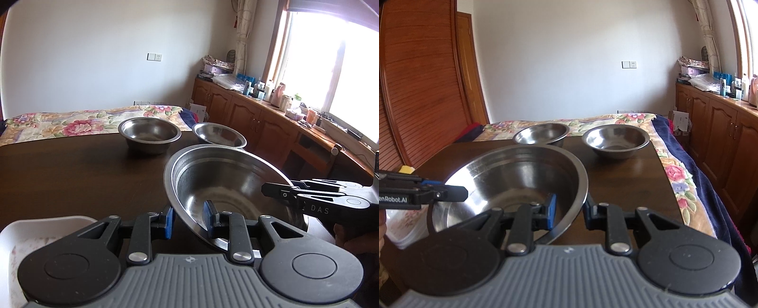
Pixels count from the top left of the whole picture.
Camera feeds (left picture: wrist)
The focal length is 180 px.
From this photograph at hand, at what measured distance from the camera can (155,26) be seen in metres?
1.452

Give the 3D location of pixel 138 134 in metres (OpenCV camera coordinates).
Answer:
(-0.120, -0.068, 0.373)

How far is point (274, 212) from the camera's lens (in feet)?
0.643

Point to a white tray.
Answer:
(36, 237)

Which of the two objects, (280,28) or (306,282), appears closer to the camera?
(306,282)

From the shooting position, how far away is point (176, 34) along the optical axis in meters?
1.606

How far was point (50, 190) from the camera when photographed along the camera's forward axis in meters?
0.199

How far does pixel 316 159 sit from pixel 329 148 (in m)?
0.124

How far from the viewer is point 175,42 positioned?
166.8 cm

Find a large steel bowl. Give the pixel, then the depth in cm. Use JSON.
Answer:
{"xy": [228, 190], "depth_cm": 22.9}

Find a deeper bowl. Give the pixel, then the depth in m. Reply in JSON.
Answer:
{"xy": [149, 135], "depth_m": 0.382}

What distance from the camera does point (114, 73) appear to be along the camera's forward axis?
1.596 metres

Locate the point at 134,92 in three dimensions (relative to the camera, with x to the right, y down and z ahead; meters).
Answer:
(-0.678, -0.840, 1.829)

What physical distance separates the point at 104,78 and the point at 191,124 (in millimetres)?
1194

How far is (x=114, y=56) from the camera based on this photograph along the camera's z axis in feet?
4.830

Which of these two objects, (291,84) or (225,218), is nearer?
(225,218)

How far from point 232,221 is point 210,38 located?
7.690 ft

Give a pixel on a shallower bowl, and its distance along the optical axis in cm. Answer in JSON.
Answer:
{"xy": [219, 136], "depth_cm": 44.6}

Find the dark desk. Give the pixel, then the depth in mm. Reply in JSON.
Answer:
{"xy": [71, 170], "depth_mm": 244}

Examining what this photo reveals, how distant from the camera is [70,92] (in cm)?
145.2

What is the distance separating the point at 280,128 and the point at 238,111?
1.571ft

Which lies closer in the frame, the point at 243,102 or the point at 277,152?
the point at 277,152
